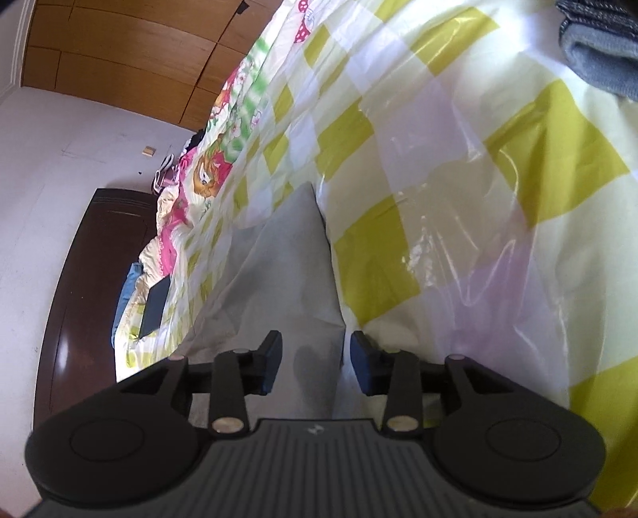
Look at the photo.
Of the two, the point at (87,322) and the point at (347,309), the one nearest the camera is the point at (347,309).
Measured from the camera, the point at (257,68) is 29.4 inches away.
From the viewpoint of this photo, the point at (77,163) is 57.0 inches away.
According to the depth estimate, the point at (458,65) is 4.7 inches from the camera.
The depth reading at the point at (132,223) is 56.0 inches.
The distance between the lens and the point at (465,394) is 2.5 inches.
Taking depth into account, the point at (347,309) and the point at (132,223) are 65.5 inches apart.
